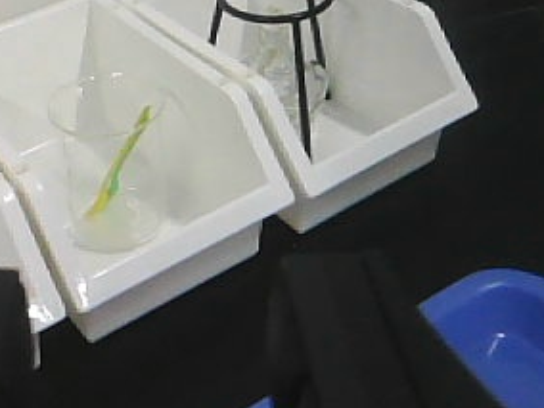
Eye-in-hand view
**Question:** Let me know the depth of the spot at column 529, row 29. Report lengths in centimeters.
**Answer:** About 87.3 centimeters.

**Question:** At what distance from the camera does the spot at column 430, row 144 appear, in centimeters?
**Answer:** 70.4 centimeters or so.

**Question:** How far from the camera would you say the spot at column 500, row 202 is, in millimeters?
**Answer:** Around 687 millimeters.

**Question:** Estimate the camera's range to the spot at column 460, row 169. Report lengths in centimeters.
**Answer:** Maybe 71.5 centimeters.

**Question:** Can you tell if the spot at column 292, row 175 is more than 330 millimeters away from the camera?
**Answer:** yes

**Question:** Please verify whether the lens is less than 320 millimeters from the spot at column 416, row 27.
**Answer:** no

